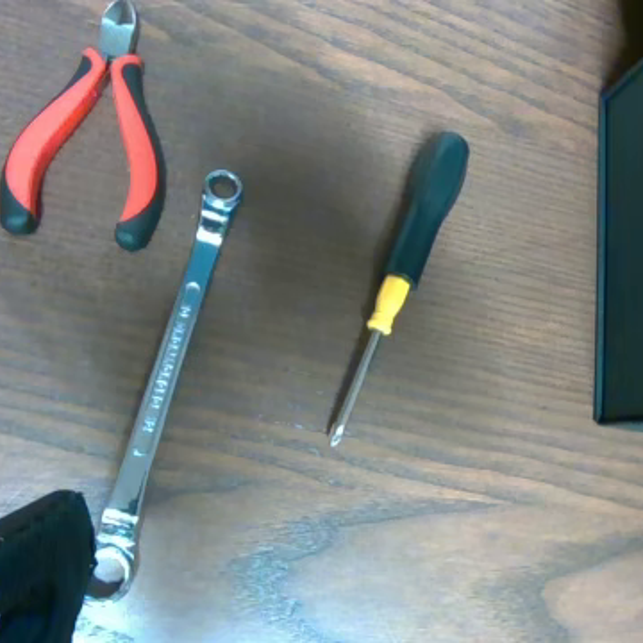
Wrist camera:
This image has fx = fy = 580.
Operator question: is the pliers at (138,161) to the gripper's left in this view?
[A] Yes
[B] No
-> A
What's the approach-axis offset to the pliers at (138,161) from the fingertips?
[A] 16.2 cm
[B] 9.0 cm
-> A
